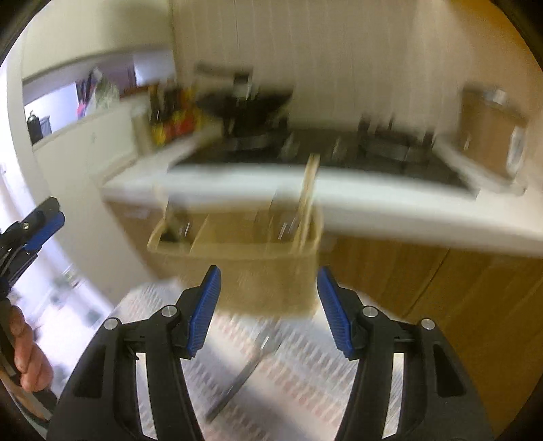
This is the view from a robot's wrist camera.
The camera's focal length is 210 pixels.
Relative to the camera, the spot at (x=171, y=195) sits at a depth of 16.1 inches.
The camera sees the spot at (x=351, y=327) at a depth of 2.7 inches.
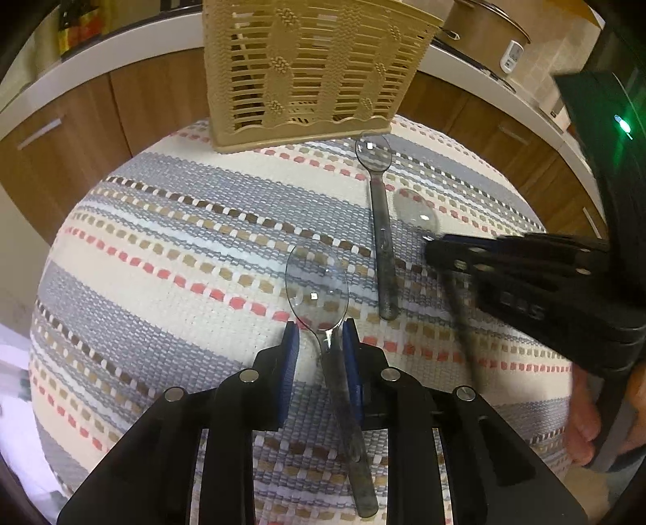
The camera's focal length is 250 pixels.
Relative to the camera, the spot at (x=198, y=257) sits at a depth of 5.5 inches.
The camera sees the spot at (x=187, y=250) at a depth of 5.5 inches.
